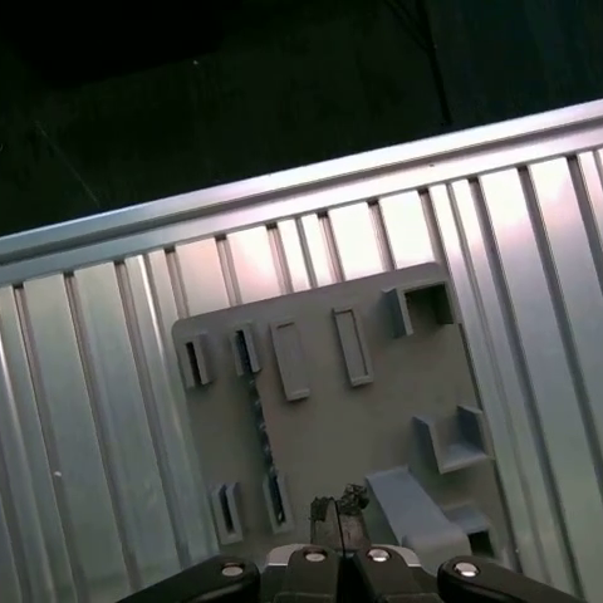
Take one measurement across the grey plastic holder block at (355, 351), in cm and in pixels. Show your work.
True size ≈ 5.5 cm
Endpoints: (345, 308), (363, 384)
Size in pixels = sqrt((363 - 345)^2 + (384 - 308)^2) = 78 px
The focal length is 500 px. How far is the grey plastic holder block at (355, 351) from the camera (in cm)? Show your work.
Depth = focal length * true size / size in pixels = 500 * 5.5 / 78 = 35.3 cm
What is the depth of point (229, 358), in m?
0.36
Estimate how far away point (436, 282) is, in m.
0.33
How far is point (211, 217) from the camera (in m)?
0.38
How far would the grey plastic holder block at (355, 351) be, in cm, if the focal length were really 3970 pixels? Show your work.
Depth = focal length * true size / size in pixels = 3970 * 5.5 / 78 = 279.9 cm
